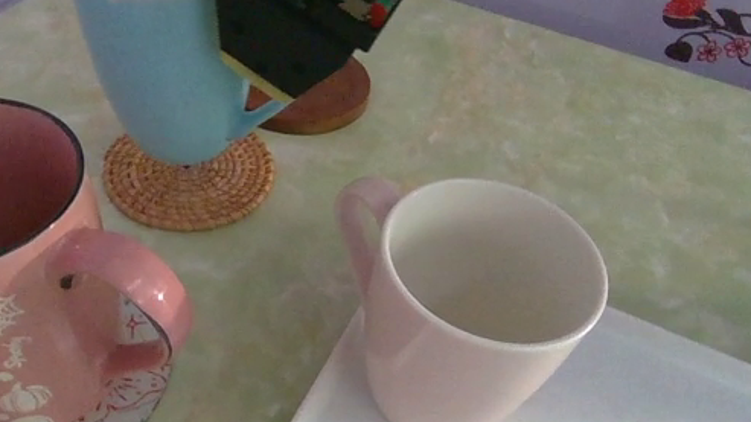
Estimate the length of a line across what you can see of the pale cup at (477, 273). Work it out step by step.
Actual size: about 9.6 cm
Opposite edges: (461, 179), (503, 417)
Size in pixels = sqrt((503 - 461)^2 + (417 - 179)^2) = 242 px
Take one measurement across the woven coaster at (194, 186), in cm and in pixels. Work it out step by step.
Actual size: about 10.4 cm
Opposite edges: (104, 184), (273, 181)
Size in pixels = sqrt((273 - 104)^2 + (184 - 181)^2) = 169 px
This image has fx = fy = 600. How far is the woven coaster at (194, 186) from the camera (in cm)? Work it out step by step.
Depth = focal length * actual size / size in pixels = 600 * 10.4 / 169 = 36.9 cm
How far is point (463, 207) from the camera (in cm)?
24.1
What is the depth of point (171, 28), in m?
0.233
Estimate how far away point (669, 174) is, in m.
0.421
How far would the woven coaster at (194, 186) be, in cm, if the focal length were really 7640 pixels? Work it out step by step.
Depth = focal length * actual size / size in pixels = 7640 * 10.4 / 169 = 470.2 cm
